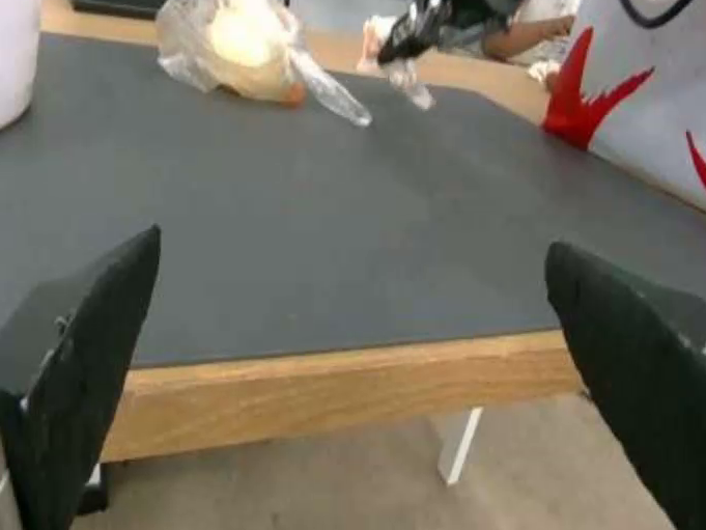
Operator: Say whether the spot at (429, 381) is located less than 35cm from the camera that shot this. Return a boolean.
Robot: true
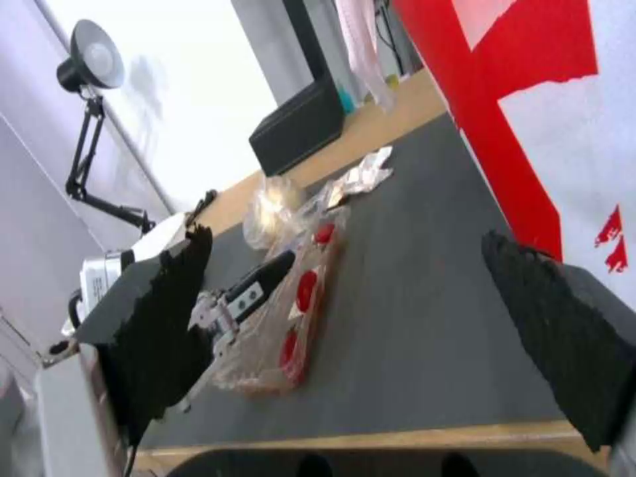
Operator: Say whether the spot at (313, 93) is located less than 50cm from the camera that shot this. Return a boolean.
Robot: false
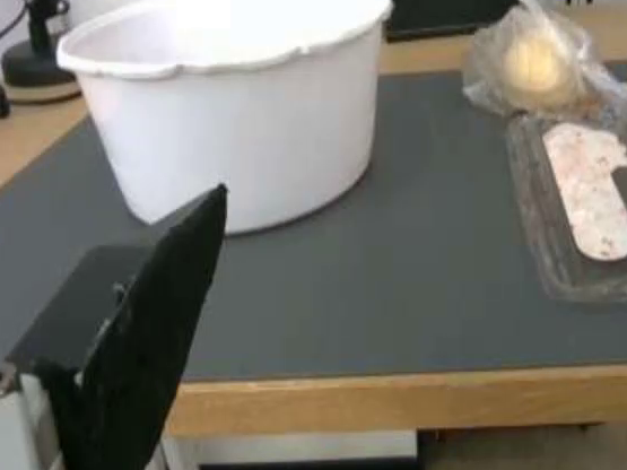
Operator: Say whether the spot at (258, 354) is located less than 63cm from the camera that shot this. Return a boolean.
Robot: true
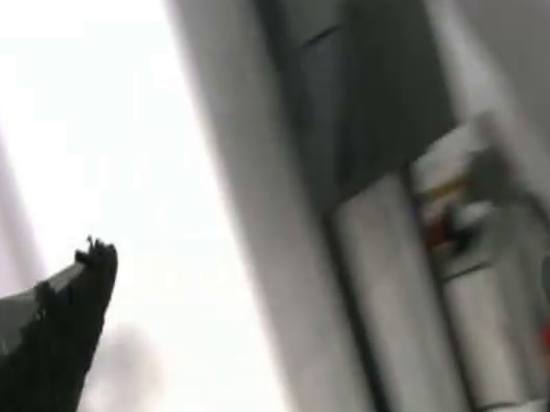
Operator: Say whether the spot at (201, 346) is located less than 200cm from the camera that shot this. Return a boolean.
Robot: true
